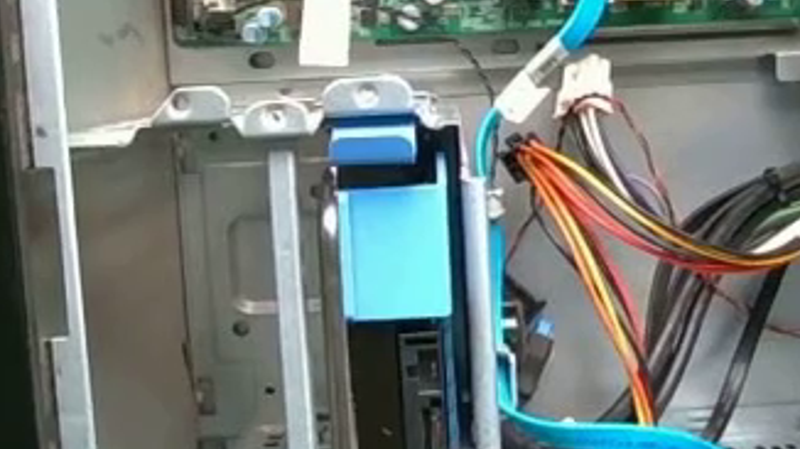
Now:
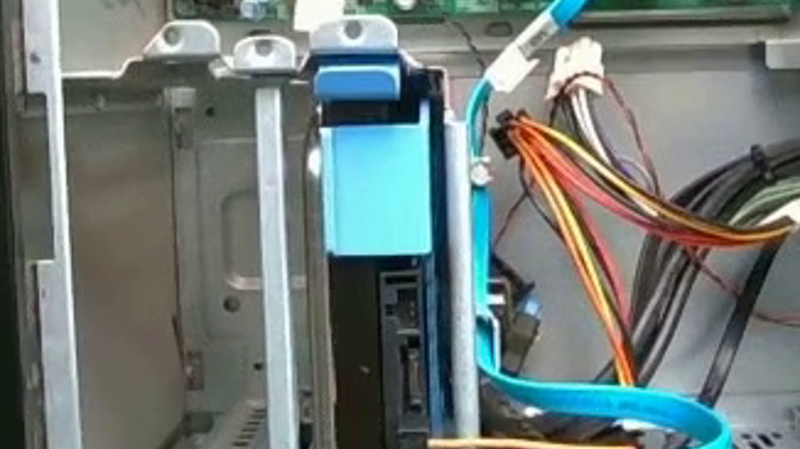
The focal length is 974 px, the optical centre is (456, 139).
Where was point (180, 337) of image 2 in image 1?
[190, 364]
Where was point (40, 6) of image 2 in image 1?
[45, 78]
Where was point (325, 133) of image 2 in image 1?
[341, 197]
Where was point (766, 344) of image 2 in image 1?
[779, 356]
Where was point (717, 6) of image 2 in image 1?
[726, 19]
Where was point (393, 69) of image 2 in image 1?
[409, 132]
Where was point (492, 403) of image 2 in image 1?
[511, 444]
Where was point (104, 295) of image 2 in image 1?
[115, 339]
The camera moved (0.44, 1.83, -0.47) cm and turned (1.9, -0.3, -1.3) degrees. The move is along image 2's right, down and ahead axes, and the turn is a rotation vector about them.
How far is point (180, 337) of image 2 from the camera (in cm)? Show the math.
Match in image 1: (190, 364)
Lens distortion: small
With the camera's turn undone = (190, 364) rotated by (-1.9, 0.3, 1.3) degrees = (188, 392)
Disparity in y = 392 - 337 = 55 px
Pixels from centre = 392 - 139 = 253 px
Depth = (focal length × move down - pixels from centre × move ahead) / disparity = (974 × 1.83 - 253 × (-0.47)) / 55 = (1782.42 - (-118.91)) / 55 = 1901.33 / 55 = 34.6 cm
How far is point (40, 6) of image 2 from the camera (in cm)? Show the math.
Match in image 1: (45, 78)
Lens distortion: small
With the camera's turn undone = (45, 78) rotated by (-1.9, 0.3, 1.3) degrees = (53, 101)
Disparity in y = 101 - 6 = 95 px
Pixels from centre = 101 - 139 = -38 px
Depth = (focal length × move down - pixels from centre × move ahead) / disparity = (974 × 1.83 - (-38) × (-0.47)) / 95 = (1782.42 - 17.86) / 95 = 1764.56 / 95 = 18.6 cm
